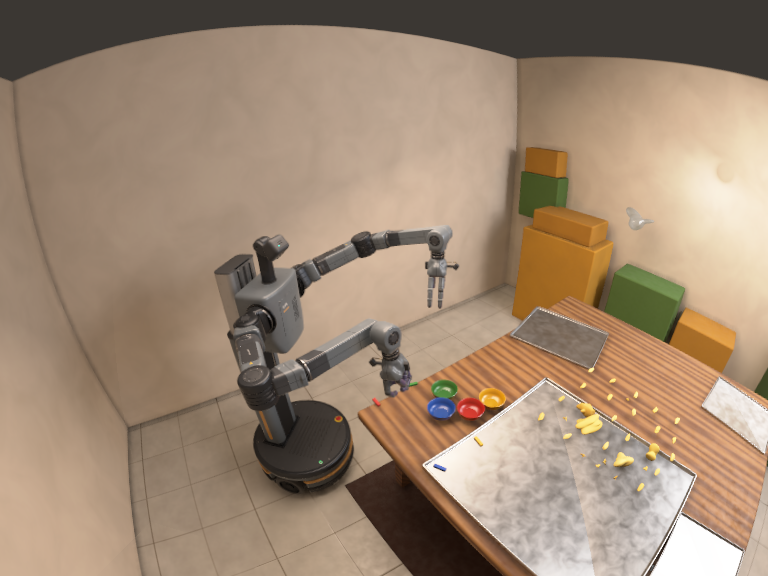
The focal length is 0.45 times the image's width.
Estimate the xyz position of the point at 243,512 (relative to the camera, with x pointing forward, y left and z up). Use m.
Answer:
(1.595, 0.815, -1.302)

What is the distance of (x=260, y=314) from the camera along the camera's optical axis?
1257 millimetres

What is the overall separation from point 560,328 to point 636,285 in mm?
1075

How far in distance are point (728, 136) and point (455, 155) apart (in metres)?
2.378

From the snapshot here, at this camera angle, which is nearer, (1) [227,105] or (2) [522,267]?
(1) [227,105]

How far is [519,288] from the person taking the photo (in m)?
3.188

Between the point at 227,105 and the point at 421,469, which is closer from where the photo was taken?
the point at 421,469

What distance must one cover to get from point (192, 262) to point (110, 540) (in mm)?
1758

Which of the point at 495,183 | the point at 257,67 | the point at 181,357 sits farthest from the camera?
the point at 495,183

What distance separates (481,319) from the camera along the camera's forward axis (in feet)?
10.980

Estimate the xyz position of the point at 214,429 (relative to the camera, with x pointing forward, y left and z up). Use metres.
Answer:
(2.158, 1.231, -1.028)

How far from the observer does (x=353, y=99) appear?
7.154ft

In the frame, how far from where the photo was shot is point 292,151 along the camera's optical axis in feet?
6.910

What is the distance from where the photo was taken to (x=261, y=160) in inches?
79.39

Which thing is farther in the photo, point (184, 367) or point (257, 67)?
point (184, 367)

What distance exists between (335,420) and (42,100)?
265.1 cm

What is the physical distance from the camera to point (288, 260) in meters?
2.394

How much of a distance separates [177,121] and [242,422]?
2064 mm

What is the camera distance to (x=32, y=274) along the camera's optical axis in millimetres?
1202

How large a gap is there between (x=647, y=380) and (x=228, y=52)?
9.930 feet

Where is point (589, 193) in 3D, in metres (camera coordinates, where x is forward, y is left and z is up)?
(2.732, -1.906, 0.876)

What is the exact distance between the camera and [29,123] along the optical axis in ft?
3.456

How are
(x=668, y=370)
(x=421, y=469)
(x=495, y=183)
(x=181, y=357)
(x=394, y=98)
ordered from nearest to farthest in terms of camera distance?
1. (x=421, y=469)
2. (x=668, y=370)
3. (x=181, y=357)
4. (x=394, y=98)
5. (x=495, y=183)
